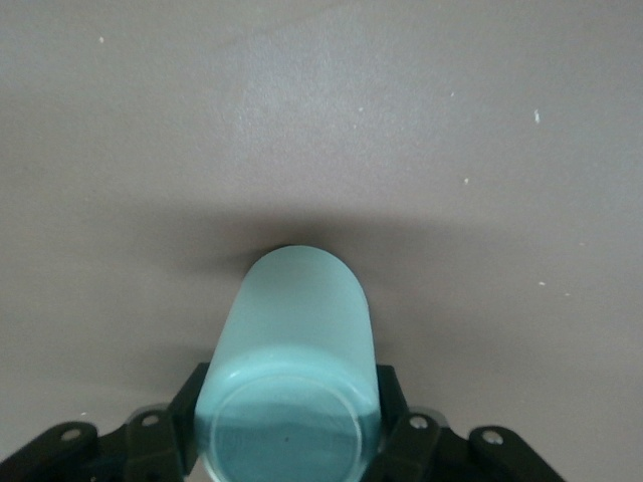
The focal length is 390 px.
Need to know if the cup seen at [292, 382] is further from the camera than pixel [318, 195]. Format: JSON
{"answer": false}
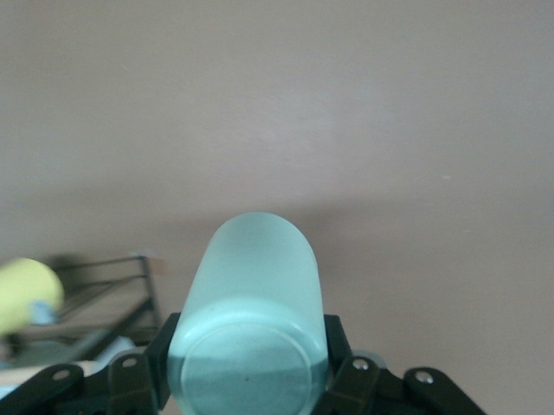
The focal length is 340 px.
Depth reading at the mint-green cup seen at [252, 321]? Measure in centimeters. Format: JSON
{"answer_cm": 10.6}
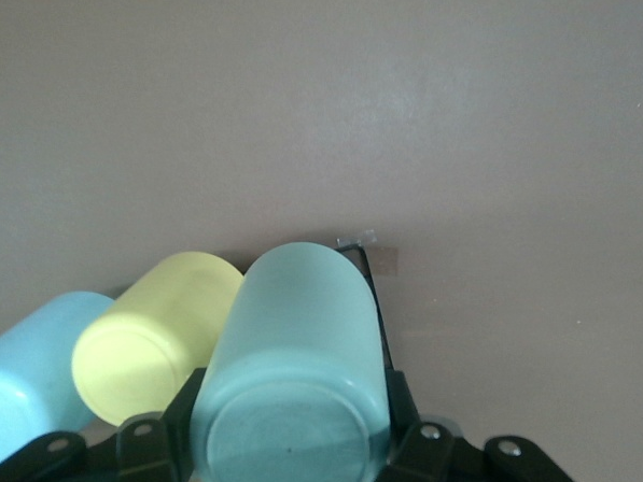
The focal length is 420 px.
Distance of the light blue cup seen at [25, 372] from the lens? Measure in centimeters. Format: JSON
{"answer_cm": 19.9}
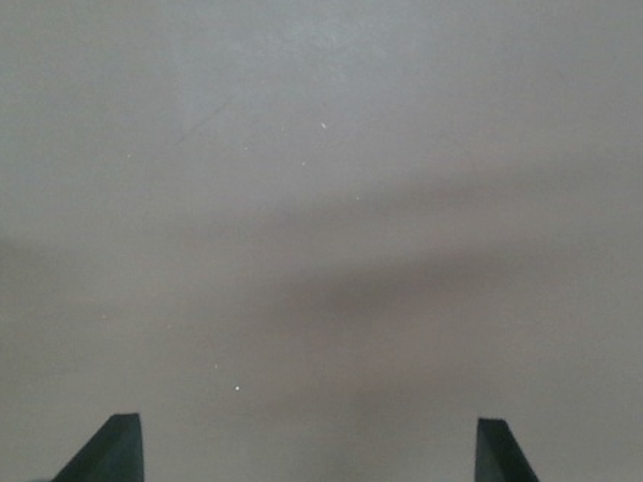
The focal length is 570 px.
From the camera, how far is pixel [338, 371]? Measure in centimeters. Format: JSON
{"answer_cm": 62.1}
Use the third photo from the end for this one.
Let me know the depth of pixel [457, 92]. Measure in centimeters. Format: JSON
{"answer_cm": 43.0}
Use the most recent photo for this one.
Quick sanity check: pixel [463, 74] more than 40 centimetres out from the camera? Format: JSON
{"answer": true}
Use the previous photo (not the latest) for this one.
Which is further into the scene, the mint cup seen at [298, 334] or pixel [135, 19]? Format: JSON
{"answer": "pixel [135, 19]"}
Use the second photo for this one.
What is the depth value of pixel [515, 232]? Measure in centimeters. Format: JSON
{"answer_cm": 45.0}
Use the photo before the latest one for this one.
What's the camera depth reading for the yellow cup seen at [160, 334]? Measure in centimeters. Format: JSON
{"answer_cm": 18.5}
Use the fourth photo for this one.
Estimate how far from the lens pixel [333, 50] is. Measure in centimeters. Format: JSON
{"answer_cm": 54.1}
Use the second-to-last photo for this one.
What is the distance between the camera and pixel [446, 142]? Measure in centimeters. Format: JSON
{"answer_cm": 32.3}
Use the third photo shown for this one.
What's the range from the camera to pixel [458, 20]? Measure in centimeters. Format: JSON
{"answer_cm": 30.9}
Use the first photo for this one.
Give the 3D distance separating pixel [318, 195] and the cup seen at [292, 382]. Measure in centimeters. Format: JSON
{"answer_cm": 9.8}
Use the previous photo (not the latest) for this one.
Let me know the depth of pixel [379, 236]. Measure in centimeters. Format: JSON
{"answer_cm": 33.5}
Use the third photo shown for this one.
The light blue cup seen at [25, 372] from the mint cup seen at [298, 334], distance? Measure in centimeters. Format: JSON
{"answer_cm": 16.1}
